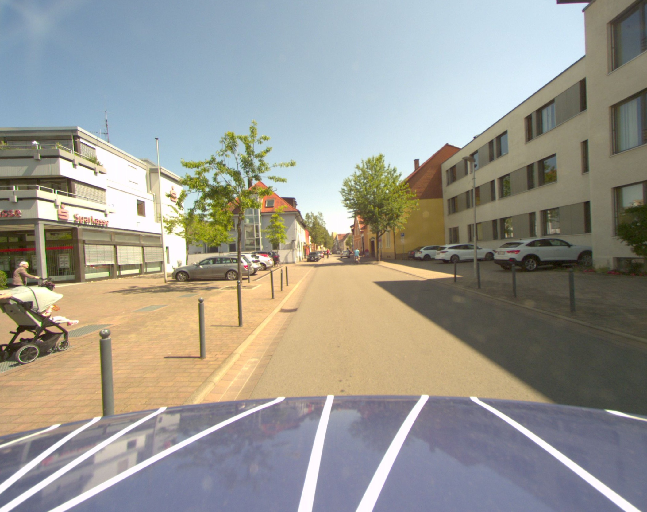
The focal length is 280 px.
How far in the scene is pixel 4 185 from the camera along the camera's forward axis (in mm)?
17573

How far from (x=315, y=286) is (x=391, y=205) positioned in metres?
16.9

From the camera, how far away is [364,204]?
28.8 meters

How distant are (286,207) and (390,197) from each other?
38.7ft

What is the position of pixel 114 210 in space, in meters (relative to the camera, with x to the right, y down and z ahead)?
(-14.24, -3.12, 19.54)

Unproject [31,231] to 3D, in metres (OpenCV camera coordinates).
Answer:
(-16.70, -1.39, 16.52)

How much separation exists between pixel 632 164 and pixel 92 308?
65.5ft

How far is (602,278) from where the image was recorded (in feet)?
32.6

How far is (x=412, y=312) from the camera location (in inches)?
279

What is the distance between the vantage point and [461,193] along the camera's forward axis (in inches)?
1108

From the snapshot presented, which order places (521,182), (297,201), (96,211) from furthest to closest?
1. (297,201)
2. (521,182)
3. (96,211)

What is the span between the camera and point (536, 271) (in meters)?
12.7

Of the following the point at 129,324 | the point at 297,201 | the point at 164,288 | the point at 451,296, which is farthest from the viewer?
the point at 297,201

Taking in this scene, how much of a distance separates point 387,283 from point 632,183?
387 inches

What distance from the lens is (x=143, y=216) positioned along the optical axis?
23.9m

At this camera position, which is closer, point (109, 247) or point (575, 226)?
point (575, 226)

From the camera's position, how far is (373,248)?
4935 cm

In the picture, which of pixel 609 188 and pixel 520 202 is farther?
pixel 520 202

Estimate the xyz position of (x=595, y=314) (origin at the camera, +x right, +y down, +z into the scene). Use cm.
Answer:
(592, 126, 589)

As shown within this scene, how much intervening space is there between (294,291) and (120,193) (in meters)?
17.6

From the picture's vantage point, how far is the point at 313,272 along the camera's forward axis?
71.0 ft

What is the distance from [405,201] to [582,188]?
1850 cm

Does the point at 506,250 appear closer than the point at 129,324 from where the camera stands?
No
